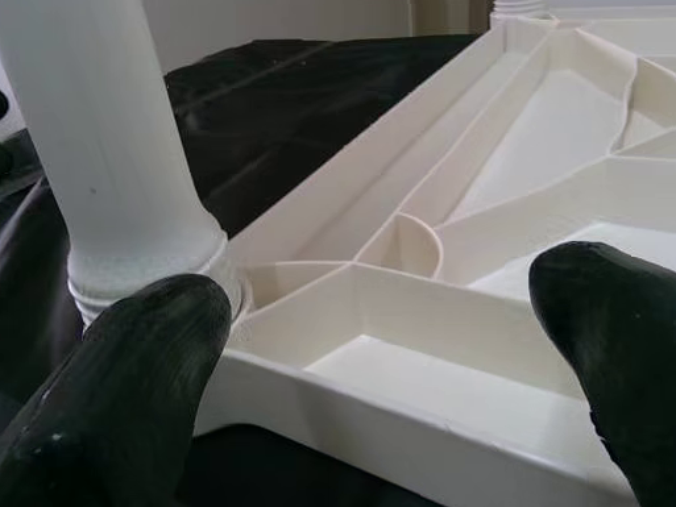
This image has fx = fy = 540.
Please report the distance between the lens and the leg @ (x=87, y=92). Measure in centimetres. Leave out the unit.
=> 11
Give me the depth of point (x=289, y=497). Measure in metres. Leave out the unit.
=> 0.14
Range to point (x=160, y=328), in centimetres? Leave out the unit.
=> 8
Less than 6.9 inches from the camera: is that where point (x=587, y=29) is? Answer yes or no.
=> no
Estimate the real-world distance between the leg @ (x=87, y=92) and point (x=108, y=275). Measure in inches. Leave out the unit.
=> 2
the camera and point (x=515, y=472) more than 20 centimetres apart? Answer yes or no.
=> no
